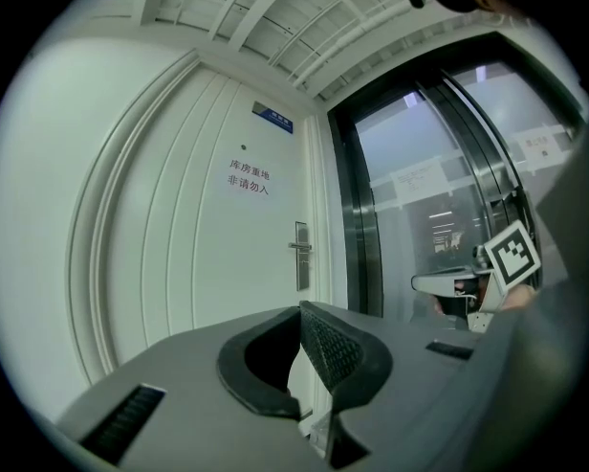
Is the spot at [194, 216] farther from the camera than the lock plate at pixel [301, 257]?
No.
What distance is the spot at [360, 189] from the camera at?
That's 39.5 inches.
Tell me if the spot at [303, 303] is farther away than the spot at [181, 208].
No.
